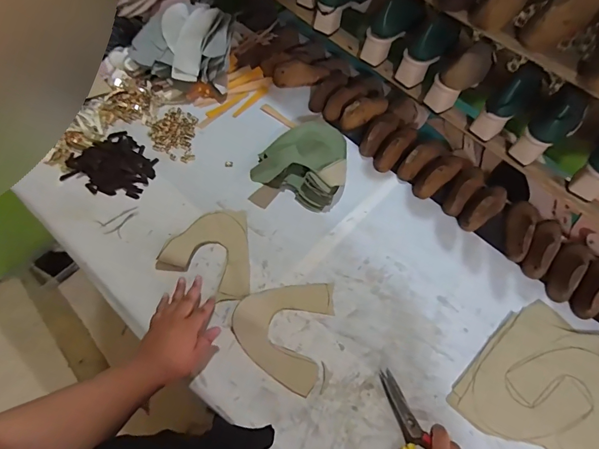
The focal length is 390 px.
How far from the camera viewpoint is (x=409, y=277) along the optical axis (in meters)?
0.728

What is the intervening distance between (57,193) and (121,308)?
28.2 cm

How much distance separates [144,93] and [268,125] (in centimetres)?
30.4

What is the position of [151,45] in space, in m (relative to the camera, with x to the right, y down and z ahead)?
(-0.341, -0.413, 0.908)

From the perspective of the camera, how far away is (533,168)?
738 mm

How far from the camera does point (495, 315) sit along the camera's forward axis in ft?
2.284

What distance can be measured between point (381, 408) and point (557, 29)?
62.7 centimetres

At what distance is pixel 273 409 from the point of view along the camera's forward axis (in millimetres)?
612

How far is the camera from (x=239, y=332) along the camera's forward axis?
0.663 metres

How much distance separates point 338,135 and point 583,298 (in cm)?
54.2

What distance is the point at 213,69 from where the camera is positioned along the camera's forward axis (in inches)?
35.22

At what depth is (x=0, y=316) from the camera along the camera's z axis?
1.424 m

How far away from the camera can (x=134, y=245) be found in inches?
29.24

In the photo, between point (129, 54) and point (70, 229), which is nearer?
point (70, 229)

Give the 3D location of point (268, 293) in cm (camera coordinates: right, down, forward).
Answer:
(-5.4, 12.1, 69.4)

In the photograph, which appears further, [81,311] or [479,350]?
[81,311]

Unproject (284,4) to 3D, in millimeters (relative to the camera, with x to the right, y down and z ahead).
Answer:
(-39, -561, 1004)

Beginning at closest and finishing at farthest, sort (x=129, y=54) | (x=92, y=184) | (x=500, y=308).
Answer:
(x=500, y=308)
(x=92, y=184)
(x=129, y=54)

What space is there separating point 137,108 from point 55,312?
3.225 ft

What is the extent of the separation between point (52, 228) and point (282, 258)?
0.443m

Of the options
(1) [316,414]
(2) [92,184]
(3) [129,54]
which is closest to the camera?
(1) [316,414]

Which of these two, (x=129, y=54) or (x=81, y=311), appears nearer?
(x=129, y=54)

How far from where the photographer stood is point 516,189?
97.0 centimetres
